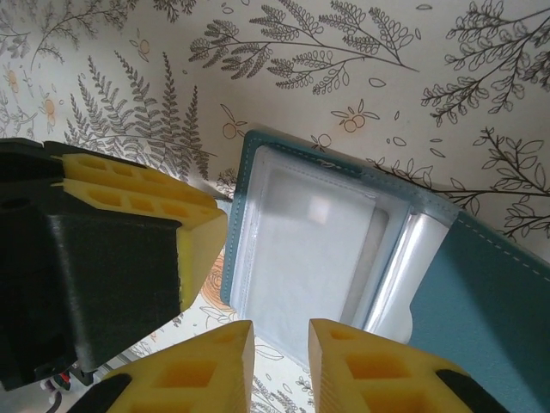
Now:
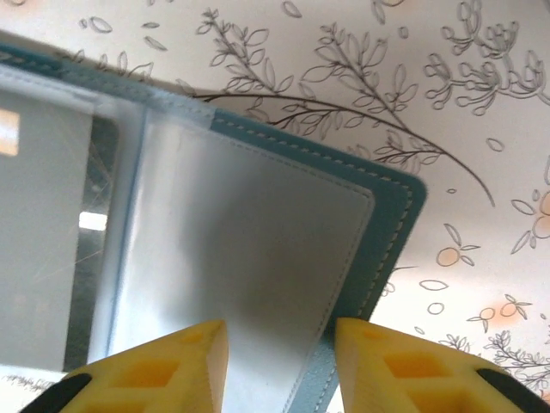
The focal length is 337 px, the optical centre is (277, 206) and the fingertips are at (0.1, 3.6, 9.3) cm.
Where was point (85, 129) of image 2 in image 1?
[368, 213]
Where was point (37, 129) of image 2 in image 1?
[339, 211]
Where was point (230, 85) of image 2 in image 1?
[498, 184]
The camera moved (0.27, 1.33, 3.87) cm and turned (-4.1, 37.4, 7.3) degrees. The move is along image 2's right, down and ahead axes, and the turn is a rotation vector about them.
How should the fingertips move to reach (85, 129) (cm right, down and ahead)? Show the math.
Same point in image 1: (368, 213)
Lens distortion: small
With the camera's turn undone = (368, 213) rotated by (4.1, -37.4, -7.3) degrees = (138, 191)
Parallax in y = 191 − 129 = 62 px
Pixels from centre = 191 − 206 = -15 px
Depth = (focal length × move down − pixels from centre × move ahead) ÷ parallax = (337 × 1.33 − (-15) × 3.87) ÷ 62 = (448.21 − (-58.05)) ÷ 62 = 506.26 ÷ 62 = 8.2 cm
Right of the camera = (x − centre x) × depth ÷ focal length = (85 − 277) × 8.2 ÷ 337 = -4.7 cm
Down from the camera = (y − centre y) × depth ÷ focal length = (129 − 206) × 8.2 ÷ 337 = -1.9 cm
Offset = (right, down, depth) − fingertips = (-4.7, -1.9, 8.2) − (0.1, 3.6, 9.3) = (-4.8, -5.5, -1.1) cm
Between the fingers? no
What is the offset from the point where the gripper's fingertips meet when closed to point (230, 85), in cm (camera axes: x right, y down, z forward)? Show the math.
Same point in image 1: (498, 184)
Lens distortion: small
With the camera's turn undone = (498, 184) rotated by (4.1, -37.4, -7.3) degrees = (249, 154)
Parallax in y = 154 − 85 = 69 px
Pixels from centre = 154 − 206 = -52 px
Depth = (focal length × move down − pixels from centre × move ahead) ÷ parallax = (337 × 1.33 − (-52) × 3.87) ÷ 69 = (448.21 − (-201.24)) ÷ 69 = 649.45 ÷ 69 = 9.4 cm
Right of the camera = (x − centre x) × depth ÷ focal length = (230 − 277) × 9.4 ÷ 337 = -1.3 cm
Down from the camera = (y − centre y) × depth ÷ focal length = (85 − 206) × 9.4 ÷ 337 = -3.4 cm
Offset = (right, down, depth) − fingertips = (-1.3, -3.4, 9.4) − (0.1, 3.6, 9.3) = (-1.4, -7.0, 0.1) cm
Between the fingers? no
